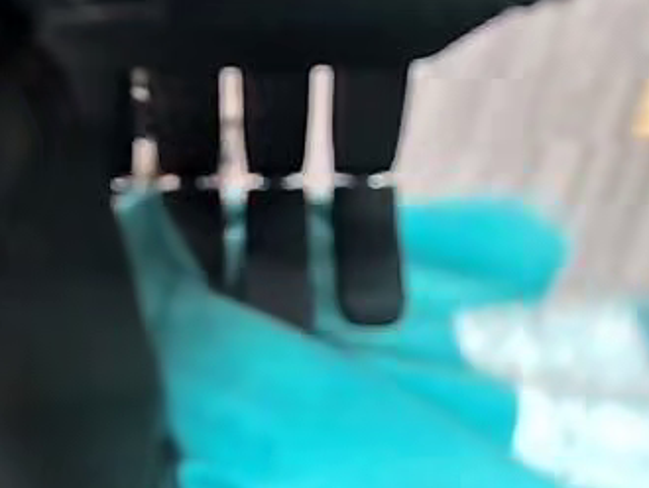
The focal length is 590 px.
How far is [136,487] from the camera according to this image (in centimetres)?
9.5

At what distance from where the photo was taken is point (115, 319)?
0.086m

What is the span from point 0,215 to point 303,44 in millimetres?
42

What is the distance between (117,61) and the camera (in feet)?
0.249

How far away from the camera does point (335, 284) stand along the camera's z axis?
0.448 ft

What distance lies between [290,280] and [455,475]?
5.3cm

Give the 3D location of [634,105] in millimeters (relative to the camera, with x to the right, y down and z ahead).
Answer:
(508, -232, 1016)

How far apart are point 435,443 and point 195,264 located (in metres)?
0.064

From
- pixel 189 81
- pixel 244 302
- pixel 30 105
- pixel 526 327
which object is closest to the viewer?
pixel 30 105

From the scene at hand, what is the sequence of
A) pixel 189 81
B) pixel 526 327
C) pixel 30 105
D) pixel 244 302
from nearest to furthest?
pixel 30 105, pixel 189 81, pixel 244 302, pixel 526 327

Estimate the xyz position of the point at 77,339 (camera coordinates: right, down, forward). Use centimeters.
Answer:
(-3.4, 1.3, 8.0)

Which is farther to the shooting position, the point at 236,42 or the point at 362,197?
the point at 362,197

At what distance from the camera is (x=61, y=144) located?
2.92 inches

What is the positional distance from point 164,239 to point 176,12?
0.065 m

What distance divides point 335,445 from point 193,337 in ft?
0.123

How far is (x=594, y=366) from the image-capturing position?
16.0 cm

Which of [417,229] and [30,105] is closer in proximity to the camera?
[30,105]

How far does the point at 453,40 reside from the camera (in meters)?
0.076

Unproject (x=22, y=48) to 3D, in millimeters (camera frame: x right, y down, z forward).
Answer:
(-37, -24, 68)

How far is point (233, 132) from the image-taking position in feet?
0.409

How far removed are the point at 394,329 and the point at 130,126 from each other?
2.97 inches

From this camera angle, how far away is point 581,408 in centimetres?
14.8

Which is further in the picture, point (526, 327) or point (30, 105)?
point (526, 327)
